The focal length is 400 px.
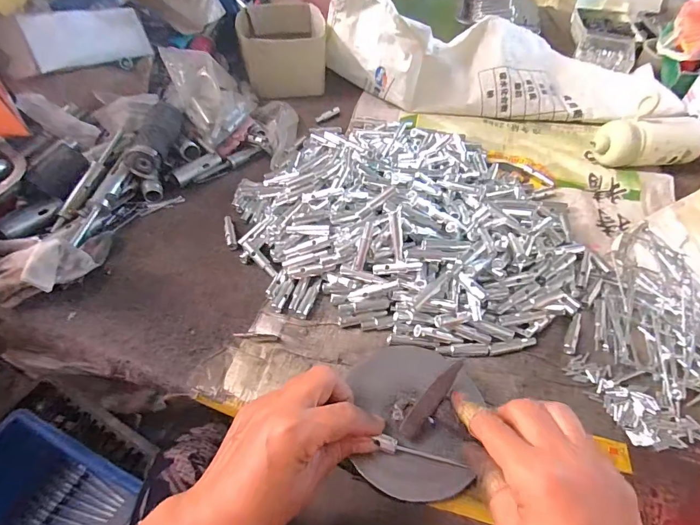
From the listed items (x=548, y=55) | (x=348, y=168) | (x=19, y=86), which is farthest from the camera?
(x=548, y=55)

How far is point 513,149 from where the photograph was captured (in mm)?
621

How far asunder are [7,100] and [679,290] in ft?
2.69

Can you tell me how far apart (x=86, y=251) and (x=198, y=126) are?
23.7 centimetres

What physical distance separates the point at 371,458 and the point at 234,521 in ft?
0.36

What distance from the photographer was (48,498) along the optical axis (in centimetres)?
55.8

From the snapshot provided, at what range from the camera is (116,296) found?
1.320 ft

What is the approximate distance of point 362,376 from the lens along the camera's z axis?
35.7 centimetres

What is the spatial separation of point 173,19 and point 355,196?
447 millimetres

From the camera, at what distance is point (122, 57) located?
578 millimetres

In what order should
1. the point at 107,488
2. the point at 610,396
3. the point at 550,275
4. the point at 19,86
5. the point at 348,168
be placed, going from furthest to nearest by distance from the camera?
the point at 107,488, the point at 19,86, the point at 348,168, the point at 550,275, the point at 610,396

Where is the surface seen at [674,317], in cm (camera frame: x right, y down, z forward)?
(33.8, 5.7, 41.0)

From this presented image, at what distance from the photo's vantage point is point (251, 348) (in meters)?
0.38

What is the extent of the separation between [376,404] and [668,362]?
29.1cm

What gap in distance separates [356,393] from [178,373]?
0.16 meters

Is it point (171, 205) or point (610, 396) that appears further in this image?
point (171, 205)

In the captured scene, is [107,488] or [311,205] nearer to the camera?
[311,205]

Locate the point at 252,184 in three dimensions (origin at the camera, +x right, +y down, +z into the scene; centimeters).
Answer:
(-13.0, -10.4, 52.6)

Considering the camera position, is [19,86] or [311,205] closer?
[311,205]

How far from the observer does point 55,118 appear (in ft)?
1.68

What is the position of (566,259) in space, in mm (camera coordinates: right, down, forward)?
(239, -3, 434)

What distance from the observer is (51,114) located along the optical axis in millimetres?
509

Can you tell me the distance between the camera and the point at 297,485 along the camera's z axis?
26.9 cm
